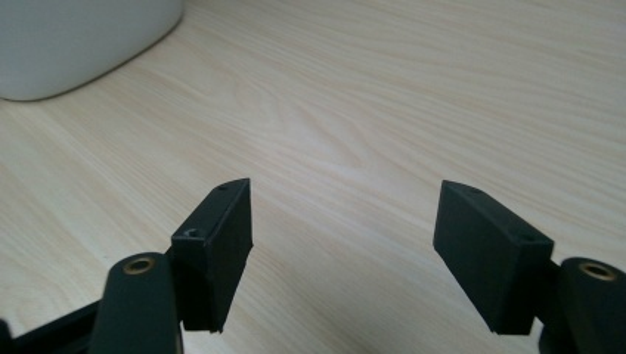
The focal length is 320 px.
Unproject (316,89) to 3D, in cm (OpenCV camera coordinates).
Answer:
(0.3, -6.5, 23.7)

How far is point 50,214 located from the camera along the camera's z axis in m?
0.19

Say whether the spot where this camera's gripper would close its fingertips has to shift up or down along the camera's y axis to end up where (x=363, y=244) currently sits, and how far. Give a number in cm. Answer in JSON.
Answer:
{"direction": "down", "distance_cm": 2.9}

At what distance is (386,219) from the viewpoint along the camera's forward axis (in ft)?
0.58

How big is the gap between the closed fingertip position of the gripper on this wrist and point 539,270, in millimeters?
61

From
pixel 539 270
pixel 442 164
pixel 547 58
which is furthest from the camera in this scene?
pixel 547 58

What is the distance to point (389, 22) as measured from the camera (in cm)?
28.2

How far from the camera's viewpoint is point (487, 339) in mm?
141

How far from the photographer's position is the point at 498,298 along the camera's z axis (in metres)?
0.07

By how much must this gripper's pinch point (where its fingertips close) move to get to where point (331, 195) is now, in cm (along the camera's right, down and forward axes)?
(0.2, 0.4, 7.4)

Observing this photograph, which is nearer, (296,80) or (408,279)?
(408,279)

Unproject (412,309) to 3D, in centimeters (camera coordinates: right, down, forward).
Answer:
(4.7, 6.2, 15.0)

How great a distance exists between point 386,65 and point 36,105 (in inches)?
10.67

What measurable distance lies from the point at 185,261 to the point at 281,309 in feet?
0.32

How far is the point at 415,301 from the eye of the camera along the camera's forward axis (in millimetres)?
152

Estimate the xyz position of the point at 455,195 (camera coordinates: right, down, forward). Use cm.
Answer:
(4.0, 0.5, 8.9)

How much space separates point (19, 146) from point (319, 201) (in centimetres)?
21.2

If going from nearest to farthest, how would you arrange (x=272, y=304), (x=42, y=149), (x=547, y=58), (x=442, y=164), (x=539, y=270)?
(x=539, y=270) → (x=272, y=304) → (x=442, y=164) → (x=42, y=149) → (x=547, y=58)

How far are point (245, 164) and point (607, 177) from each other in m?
0.21

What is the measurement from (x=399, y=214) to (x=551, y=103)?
0.467 ft

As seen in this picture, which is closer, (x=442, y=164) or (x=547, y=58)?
(x=442, y=164)

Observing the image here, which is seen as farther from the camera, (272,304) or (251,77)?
(251,77)

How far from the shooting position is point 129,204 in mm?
189

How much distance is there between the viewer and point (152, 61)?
0.27 meters

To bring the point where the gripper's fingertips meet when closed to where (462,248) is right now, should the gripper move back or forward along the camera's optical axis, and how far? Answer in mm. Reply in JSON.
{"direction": "back", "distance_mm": 27}

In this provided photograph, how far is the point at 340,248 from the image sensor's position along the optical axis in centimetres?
16.8

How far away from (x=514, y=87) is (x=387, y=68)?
0.09 metres
